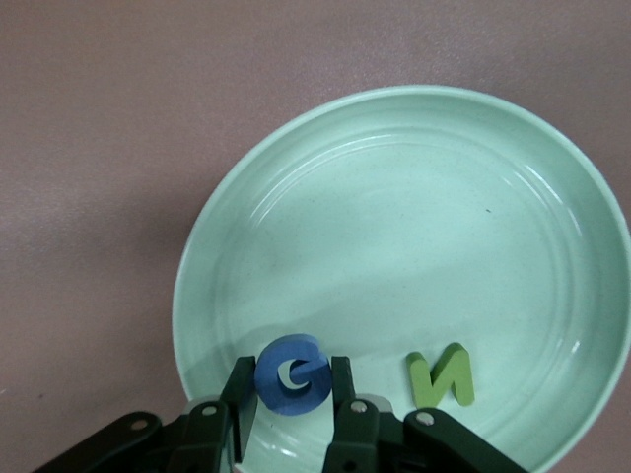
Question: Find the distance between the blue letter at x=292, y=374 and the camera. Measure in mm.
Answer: 152 millimeters

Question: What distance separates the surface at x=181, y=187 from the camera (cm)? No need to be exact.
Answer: 17 centimeters

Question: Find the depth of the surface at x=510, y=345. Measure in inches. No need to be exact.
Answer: 7 inches

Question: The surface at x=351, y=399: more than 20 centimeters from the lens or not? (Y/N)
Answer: N

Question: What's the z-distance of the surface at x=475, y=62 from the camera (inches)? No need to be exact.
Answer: 7 inches

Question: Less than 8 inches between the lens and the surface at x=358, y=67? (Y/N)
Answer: Y

